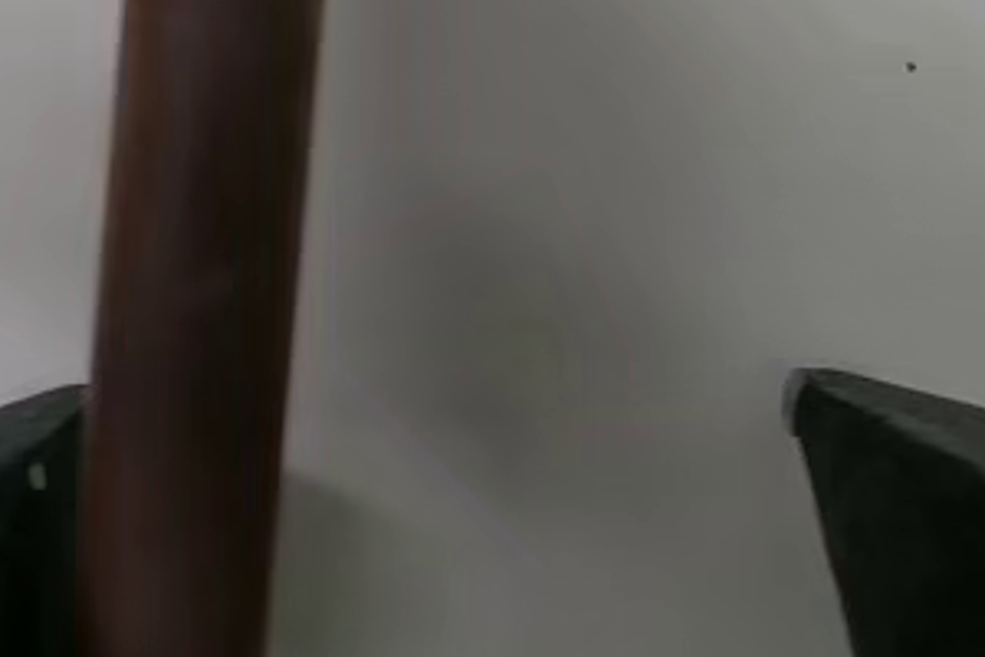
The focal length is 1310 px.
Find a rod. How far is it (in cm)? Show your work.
Position in the image: (218, 179)
Endpoints: (100, 296), (293, 313)
Span in pixels = √((293 - 100)² + (313 - 296)²) = 194 px
Real span ≈ 1.1 cm
Depth = focal length · real span / span in pixels = 1310 · 1.1 / 194 = 7.4 cm
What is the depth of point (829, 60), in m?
0.115
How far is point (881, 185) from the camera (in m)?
0.114
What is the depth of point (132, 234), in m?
0.073
